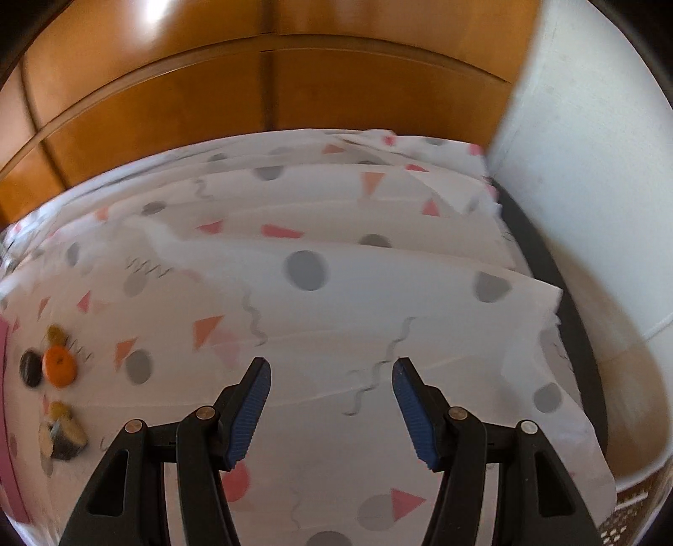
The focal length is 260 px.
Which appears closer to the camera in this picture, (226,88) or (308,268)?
(308,268)

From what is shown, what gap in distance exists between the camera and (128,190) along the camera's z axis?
0.245m

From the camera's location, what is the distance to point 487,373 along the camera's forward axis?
173mm

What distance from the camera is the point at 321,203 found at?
9.52 inches

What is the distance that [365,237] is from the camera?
236mm

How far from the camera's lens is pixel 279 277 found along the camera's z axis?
0.618 ft

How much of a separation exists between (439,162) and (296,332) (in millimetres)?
253

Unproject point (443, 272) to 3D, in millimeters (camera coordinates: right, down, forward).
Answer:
(76, -14, 164)

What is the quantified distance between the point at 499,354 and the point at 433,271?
0.091 m

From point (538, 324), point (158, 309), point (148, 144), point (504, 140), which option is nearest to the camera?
point (538, 324)

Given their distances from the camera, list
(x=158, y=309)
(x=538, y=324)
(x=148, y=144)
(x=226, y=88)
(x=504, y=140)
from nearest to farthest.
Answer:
(x=538, y=324) → (x=158, y=309) → (x=226, y=88) → (x=148, y=144) → (x=504, y=140)

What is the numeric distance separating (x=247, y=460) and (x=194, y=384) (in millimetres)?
67

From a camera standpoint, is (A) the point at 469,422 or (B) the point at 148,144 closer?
(A) the point at 469,422

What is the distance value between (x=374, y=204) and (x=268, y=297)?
0.139 meters

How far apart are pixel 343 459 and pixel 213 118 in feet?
1.287

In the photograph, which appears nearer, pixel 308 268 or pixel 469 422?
pixel 469 422

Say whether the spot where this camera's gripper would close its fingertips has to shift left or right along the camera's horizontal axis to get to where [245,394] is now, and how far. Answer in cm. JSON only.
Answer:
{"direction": "left", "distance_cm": 3.2}

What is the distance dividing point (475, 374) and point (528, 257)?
0.635 ft

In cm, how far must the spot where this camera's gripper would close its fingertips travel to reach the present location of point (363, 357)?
5.3

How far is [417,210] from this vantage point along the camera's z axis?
250mm

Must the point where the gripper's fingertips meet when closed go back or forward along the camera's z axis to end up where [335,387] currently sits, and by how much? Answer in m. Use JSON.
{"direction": "forward", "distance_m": 0.038}

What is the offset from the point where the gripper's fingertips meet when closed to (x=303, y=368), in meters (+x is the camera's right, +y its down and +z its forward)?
(-0.020, 0.016, 0.044)

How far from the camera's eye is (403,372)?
3.93 inches

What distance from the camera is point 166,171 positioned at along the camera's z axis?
0.853 feet

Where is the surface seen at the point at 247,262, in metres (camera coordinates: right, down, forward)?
(-0.064, -0.024, 0.190)

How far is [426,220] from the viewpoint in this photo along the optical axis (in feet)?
0.811

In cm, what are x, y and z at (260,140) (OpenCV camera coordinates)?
(-9.2, -20.2, 29.0)
